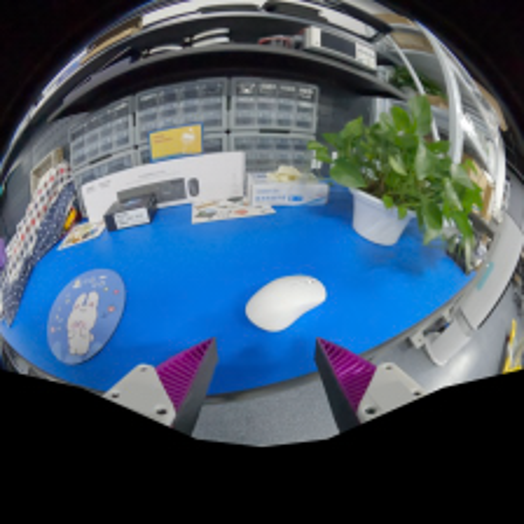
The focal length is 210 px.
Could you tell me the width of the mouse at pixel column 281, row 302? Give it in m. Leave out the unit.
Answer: 0.061
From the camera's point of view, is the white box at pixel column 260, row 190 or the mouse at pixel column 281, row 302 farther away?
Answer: white box
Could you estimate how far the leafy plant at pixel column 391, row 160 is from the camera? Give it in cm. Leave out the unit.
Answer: 24.9
